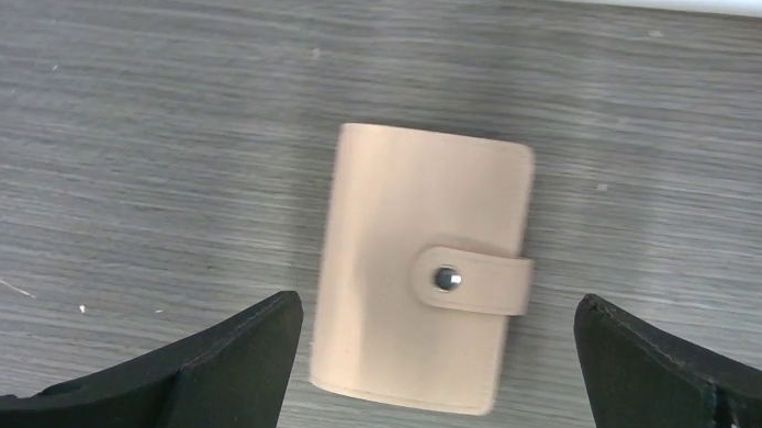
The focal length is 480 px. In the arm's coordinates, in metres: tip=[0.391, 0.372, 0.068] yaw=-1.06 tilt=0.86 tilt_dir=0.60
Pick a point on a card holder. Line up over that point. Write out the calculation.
Card holder: at (424, 269)
Going straight down, the gripper lands at: (441, 295)
Error right in the picture ≈ -0.006 m
Error up in the picture ≈ 0.009 m
Picture right, in the arm's axes = (cos(yaw), sin(yaw)) = (cos(-1.06), sin(-1.06)) = (0.489, -0.872)
Picture up, in the arm's axes = (-sin(yaw), cos(yaw)) = (0.872, 0.489)
Move = error right × picture right + error up × picture up = -0.006 × (0.489, -0.872) + 0.009 × (0.872, 0.489) = (0.005, 0.010) m
Target = tip + move = (0.391, 0.372) + (0.005, 0.010) = (0.396, 0.382) m
Distance to move = √(0.005² + 0.010²) = 0.011 m
Lined up to begin with (within 0.02 m)? 0.011 < 0.02, so yes
